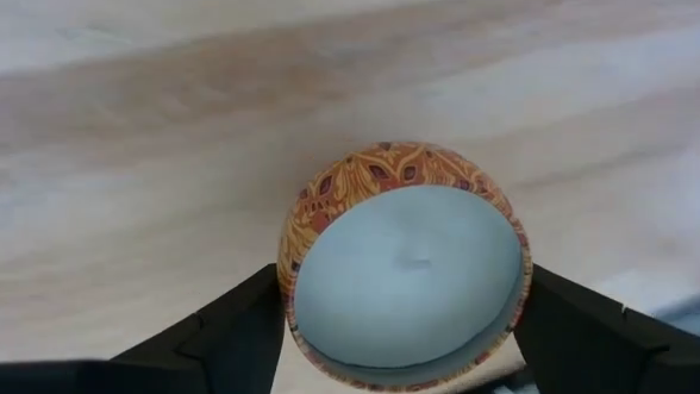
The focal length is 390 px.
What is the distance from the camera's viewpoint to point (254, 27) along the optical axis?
4.09 inches

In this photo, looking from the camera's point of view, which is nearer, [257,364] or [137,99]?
[257,364]

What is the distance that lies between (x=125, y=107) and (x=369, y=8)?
7.2 cm

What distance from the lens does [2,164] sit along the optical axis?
10.2 centimetres

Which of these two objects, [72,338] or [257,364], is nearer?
[257,364]

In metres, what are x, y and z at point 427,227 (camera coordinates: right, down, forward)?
(0.018, 0.007, 0.087)

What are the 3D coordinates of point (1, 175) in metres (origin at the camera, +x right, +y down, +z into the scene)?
(-0.093, -0.006, 0.103)

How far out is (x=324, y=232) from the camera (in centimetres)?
8.3

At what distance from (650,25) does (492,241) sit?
4.45 inches

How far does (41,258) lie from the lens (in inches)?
4.53

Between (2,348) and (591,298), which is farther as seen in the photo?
(2,348)

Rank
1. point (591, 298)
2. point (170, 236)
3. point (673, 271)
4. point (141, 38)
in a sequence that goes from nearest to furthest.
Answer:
point (591, 298) → point (141, 38) → point (170, 236) → point (673, 271)

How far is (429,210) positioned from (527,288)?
0.099 feet

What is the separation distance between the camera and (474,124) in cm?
13.4

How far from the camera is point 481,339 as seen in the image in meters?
0.096

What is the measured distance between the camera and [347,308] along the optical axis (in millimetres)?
92

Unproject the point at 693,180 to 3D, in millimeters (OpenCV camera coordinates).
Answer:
(162, -8, 178)

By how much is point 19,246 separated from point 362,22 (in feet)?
0.389

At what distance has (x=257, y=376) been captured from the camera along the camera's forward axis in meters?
0.080

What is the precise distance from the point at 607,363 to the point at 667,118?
14.0 centimetres

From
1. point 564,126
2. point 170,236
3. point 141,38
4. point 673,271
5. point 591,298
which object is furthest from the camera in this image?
point 673,271

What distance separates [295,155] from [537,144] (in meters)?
0.091

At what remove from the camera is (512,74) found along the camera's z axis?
130 millimetres
